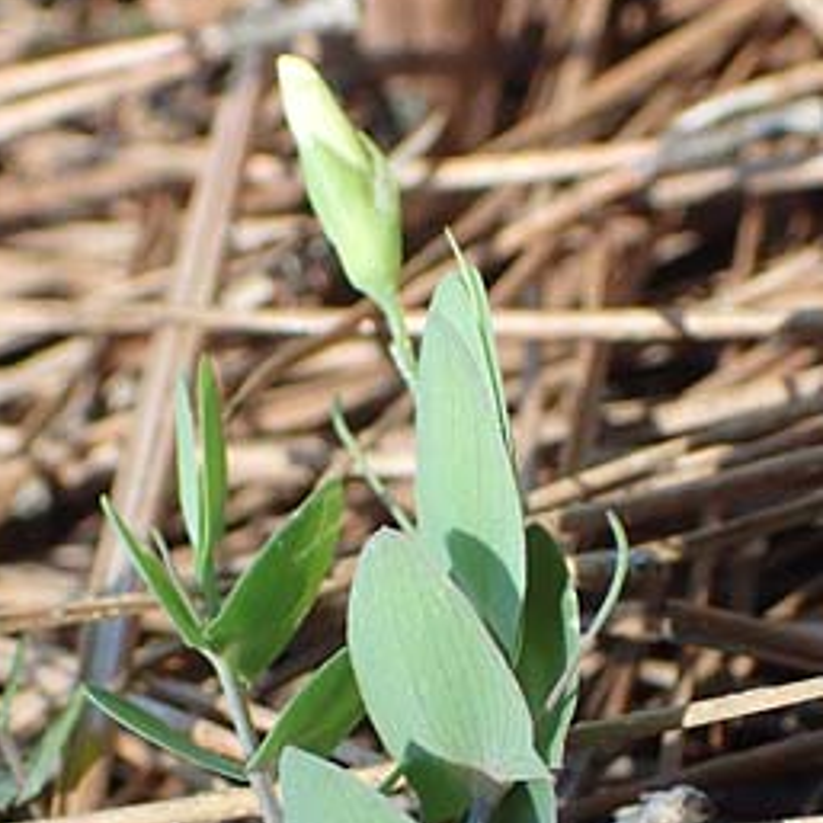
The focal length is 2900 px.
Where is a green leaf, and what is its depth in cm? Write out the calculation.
Pixel: (469, 459)
Edges: (446, 280), (507, 651)
Apparent size = √((507 − 446)² + (651 − 280)²) = 376 px
Actual size ≈ 1.6 cm
Distance = focal length × actual size ÷ apparent size = 2900 × 1.6 ÷ 376 = 12.3 cm
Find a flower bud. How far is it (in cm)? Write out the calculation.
Pixel: (344, 184)
Edges: (293, 59), (392, 299)
Apparent size = √((392 − 293)² + (299 − 59)²) = 260 px
Actual size ≈ 1.3 cm
Distance = focal length × actual size ÷ apparent size = 2900 × 1.3 ÷ 260 = 14.5 cm
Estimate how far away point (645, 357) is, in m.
0.185
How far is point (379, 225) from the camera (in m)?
0.143
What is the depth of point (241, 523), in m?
0.182
